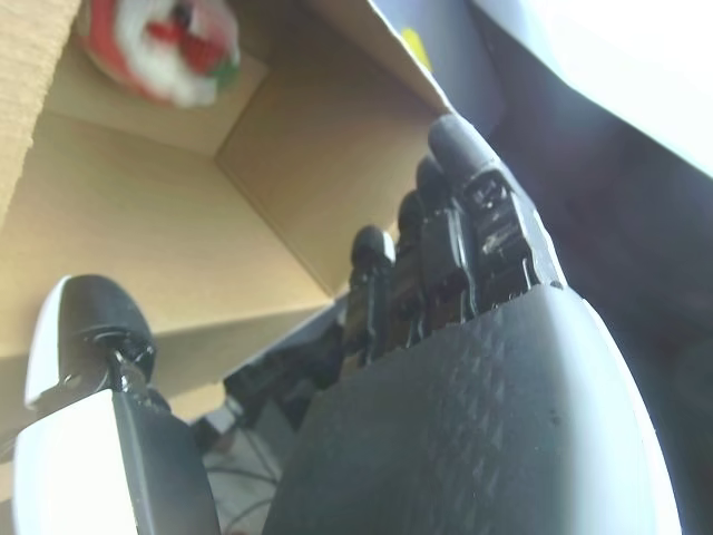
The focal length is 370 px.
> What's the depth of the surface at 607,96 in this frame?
32.6 cm
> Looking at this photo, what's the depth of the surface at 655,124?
31.1 cm
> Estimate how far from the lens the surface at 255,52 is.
26.8 cm
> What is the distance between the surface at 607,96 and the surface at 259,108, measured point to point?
30.3 cm
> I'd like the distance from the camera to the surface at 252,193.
29.4 cm
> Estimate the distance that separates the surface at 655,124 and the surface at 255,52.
33.2 cm
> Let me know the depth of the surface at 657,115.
30.3 cm
